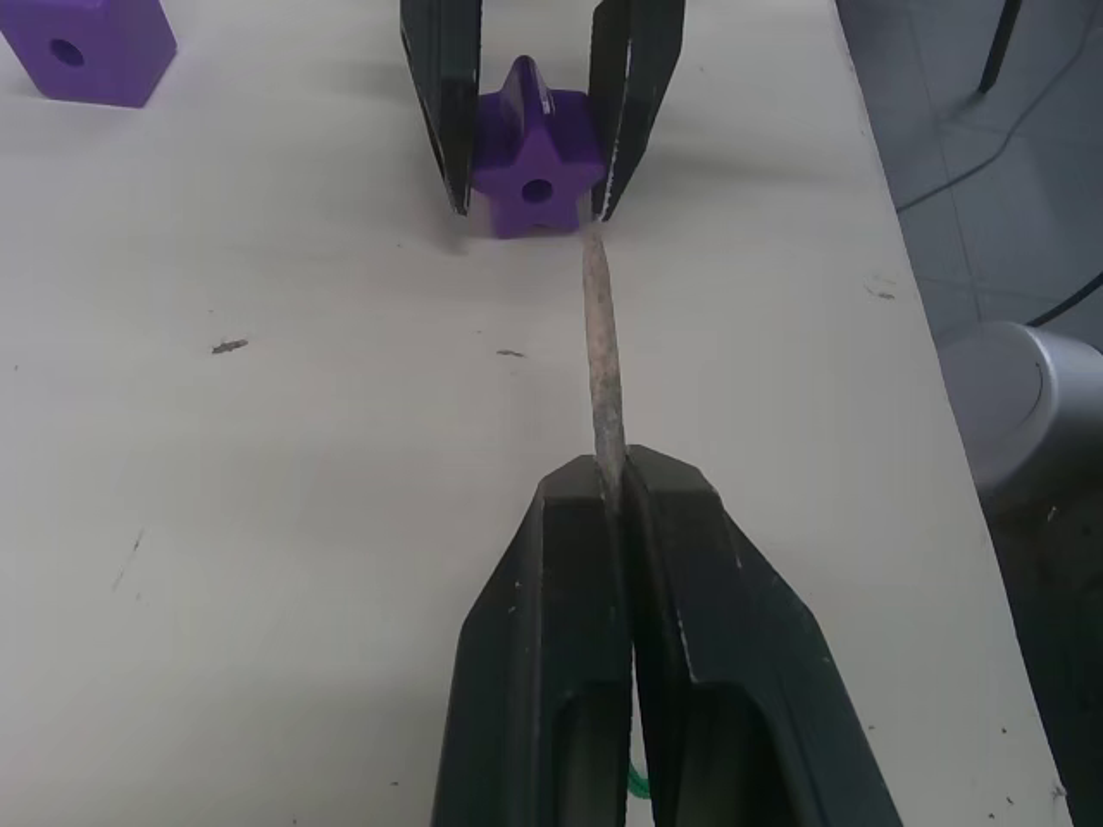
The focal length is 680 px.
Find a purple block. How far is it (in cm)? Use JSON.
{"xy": [538, 155], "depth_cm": 15.0}
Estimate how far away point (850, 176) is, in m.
0.194
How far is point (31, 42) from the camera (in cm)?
17.2
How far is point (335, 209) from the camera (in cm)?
17.1
